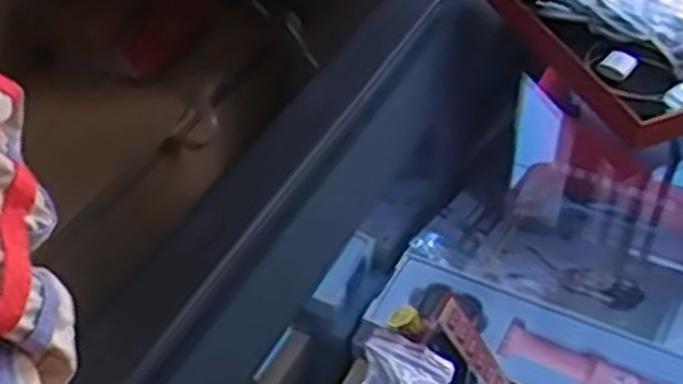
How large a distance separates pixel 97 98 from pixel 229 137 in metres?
0.184

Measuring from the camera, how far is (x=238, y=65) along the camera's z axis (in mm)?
1186

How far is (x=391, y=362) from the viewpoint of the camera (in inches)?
15.47

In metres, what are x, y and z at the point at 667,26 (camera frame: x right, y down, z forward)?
(0.197, -0.100, 0.540)

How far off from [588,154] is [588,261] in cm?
9.0

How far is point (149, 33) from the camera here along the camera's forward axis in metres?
1.200

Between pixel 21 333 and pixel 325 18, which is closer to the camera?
pixel 21 333

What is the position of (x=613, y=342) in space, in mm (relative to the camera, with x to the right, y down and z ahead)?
(196, 108, 646)

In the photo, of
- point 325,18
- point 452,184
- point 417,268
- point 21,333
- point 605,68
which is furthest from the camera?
point 325,18

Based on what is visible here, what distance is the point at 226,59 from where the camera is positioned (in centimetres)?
118.8

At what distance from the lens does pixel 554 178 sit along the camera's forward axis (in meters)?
0.788

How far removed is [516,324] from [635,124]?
221 mm

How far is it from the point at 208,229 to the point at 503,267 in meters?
0.266

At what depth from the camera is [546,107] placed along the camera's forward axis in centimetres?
73.2

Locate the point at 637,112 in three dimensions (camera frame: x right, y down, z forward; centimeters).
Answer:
(16.7, -4.5, 50.3)

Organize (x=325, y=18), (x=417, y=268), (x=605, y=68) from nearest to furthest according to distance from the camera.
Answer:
(x=605, y=68), (x=417, y=268), (x=325, y=18)

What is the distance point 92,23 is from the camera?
1200 millimetres

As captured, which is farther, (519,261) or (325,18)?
(325,18)

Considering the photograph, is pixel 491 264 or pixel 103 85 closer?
pixel 491 264

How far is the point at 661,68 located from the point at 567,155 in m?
0.239

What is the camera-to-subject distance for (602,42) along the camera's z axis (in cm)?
55.1

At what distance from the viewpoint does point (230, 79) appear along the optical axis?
1.200 metres

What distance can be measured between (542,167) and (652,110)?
28.1 centimetres
